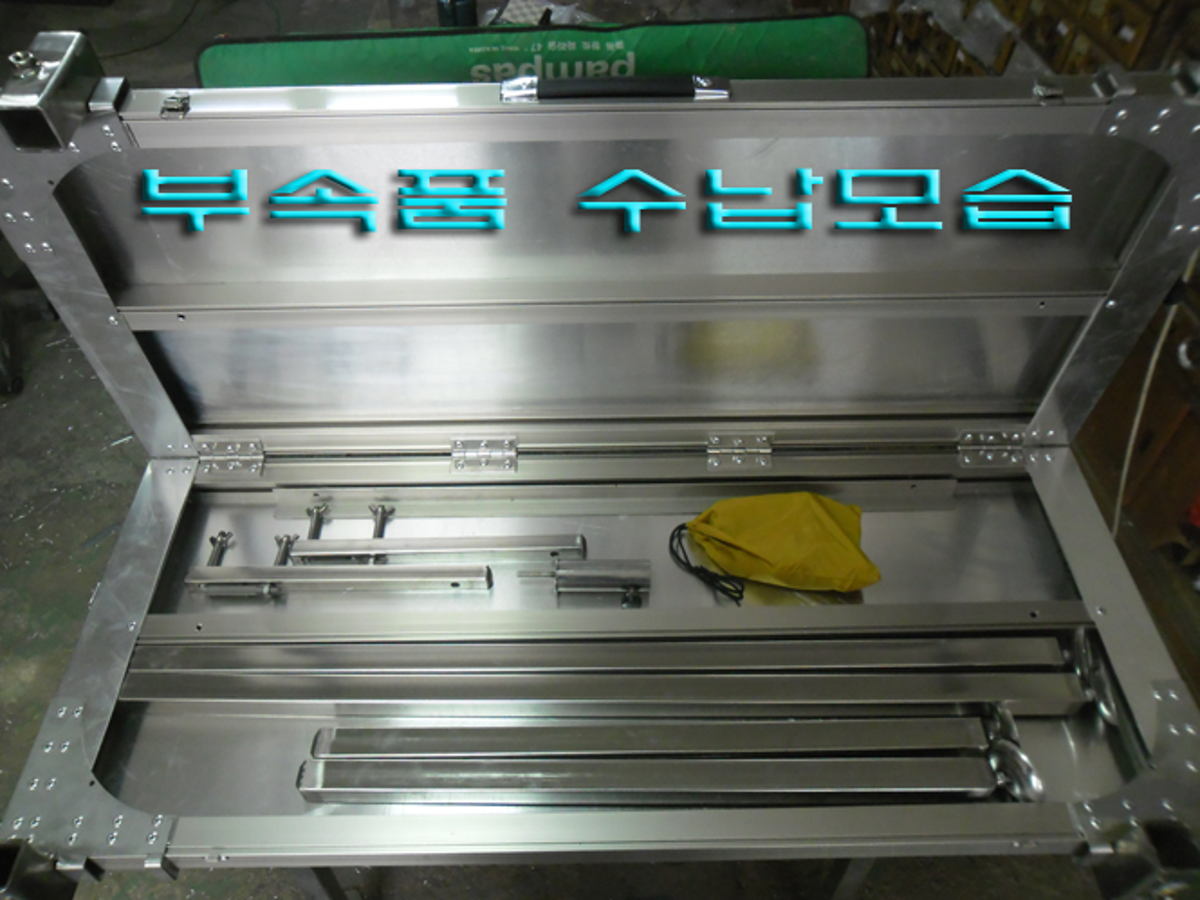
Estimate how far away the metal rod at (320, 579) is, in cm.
107.5
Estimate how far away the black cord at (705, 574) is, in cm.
104.1
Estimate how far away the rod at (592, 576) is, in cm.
103.1
